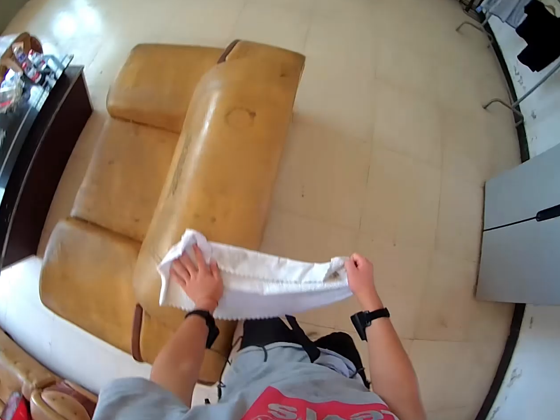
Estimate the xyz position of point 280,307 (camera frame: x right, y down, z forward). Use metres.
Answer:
(0.006, 0.262, 0.699)

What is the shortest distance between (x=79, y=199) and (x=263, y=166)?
1.035 m

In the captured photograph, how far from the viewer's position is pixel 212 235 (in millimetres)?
726

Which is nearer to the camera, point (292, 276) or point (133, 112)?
point (292, 276)

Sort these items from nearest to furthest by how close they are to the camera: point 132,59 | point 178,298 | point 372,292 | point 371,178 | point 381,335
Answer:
point 381,335
point 372,292
point 178,298
point 132,59
point 371,178

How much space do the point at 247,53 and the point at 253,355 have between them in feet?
3.439

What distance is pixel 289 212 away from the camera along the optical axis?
1662 millimetres

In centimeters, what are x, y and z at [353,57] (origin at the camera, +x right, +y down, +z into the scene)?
(62.2, -120.5, 187.8)

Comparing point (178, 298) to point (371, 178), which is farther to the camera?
point (371, 178)

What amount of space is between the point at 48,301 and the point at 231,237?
3.614 feet

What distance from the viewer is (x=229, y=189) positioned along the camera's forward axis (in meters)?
0.740

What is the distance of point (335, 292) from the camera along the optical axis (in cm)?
66.7

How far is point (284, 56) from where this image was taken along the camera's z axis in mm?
947

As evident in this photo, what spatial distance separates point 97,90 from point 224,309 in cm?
197.4

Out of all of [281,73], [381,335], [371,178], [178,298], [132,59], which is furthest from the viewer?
[371,178]

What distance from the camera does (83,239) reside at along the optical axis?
98.5 cm

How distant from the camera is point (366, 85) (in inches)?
74.15

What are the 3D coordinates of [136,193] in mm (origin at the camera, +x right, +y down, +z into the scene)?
(-671, -74, 1149)

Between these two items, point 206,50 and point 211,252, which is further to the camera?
point 206,50

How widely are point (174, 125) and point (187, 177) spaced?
0.549 meters

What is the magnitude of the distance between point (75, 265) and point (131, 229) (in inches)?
13.08

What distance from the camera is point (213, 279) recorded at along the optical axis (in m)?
0.694

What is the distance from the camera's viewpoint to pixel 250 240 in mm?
761
